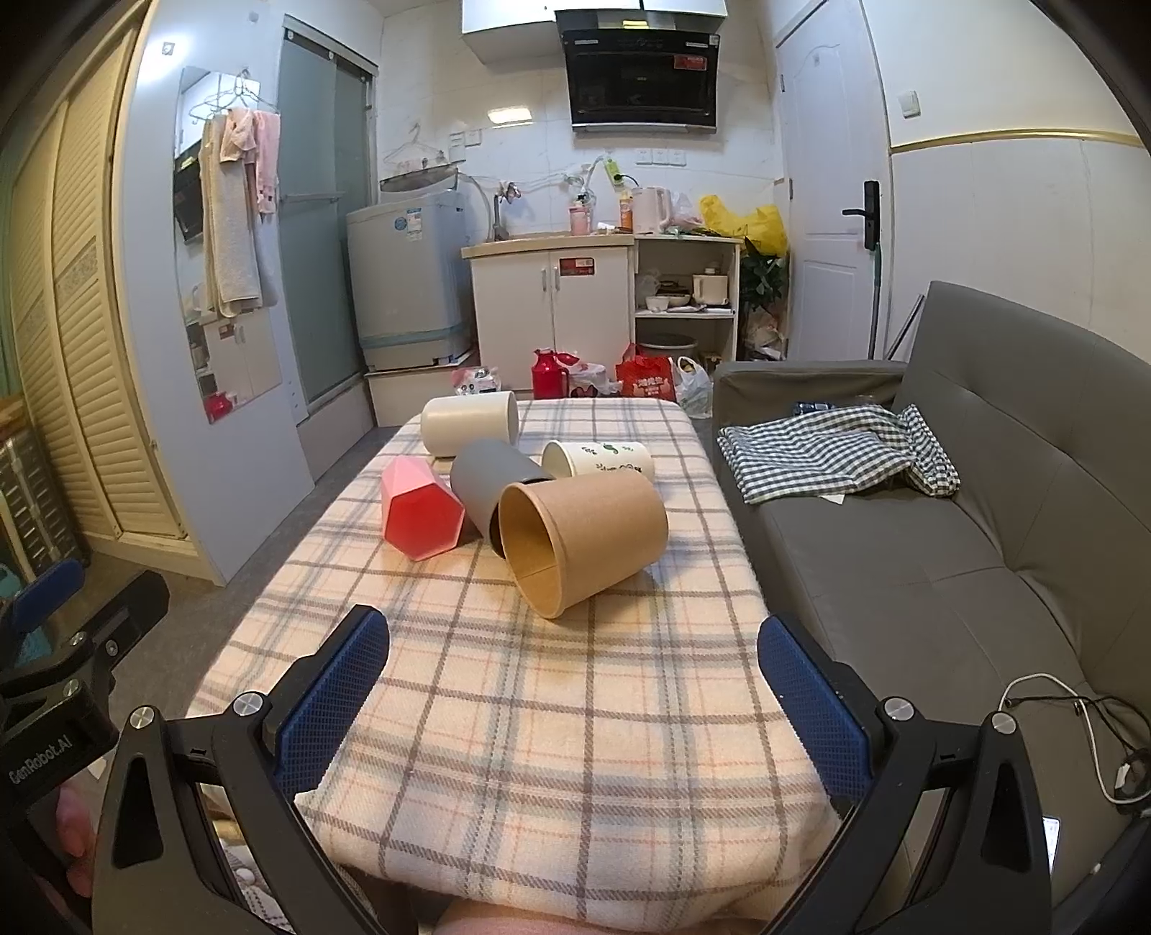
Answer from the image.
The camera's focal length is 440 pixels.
If the gripper picked up the white cylindrical cup at (x=453, y=423), would it bring it closer to the camera or farther from the camera to place it at the brown paper cup at (x=573, y=537)? closer
Quick check: is the brown paper cup at (x=573, y=537) narrow enough for fingers that open to 3 centimetres? nope
how far and which way, in camera directions (left/right, up/down, forward/back), is the brown paper cup at (x=573, y=537) from the grey cup at (x=489, y=465)? I need it in centimeters. right by 6.6, down by 4.4, back by 9.3
